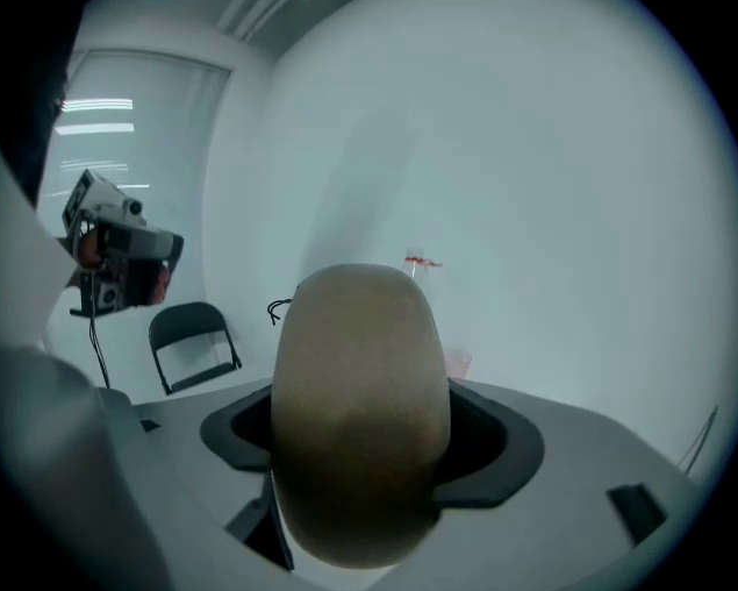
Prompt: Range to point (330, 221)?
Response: ~19.7 in.

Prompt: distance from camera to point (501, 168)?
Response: ~10.9 in.

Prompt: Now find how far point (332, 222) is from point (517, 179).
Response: ~19.2 in.

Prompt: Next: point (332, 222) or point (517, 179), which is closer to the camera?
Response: Point (517, 179).

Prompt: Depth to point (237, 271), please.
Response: ~26.4 in.

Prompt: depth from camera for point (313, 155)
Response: ~19.5 in.

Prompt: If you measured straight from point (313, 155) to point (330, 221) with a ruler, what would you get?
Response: ~10.8 in.

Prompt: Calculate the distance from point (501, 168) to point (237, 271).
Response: ~38.4 in.

